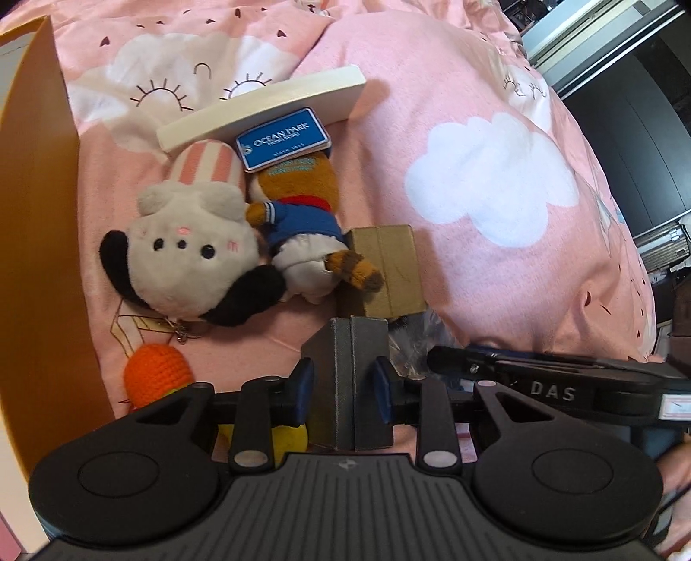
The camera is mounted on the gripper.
Estimate the real-world distance between pixel (190, 72) and the grey box near (351, 380). Answer in cm. Just the number.
28.1
From the camera, how far is the grey box near (351, 380), in cm? Just the number.
13.6
Measure the pink bed cover near (484, 181) to the brown carton near (387, 272), straight line. Answer in cm. Just the number.
10.2
Taking the white plush near (190, 255) as the closer one, how much farther is the white slab near (264, 108), in cm? Just the number.
4.3
